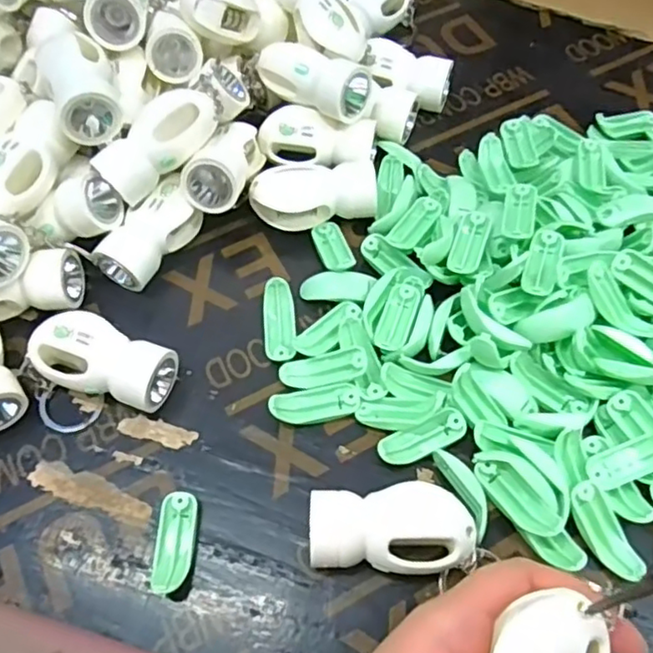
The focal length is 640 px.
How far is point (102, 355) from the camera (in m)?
0.284
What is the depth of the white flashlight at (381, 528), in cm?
26.3
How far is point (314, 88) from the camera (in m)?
0.333
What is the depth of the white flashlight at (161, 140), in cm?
32.0
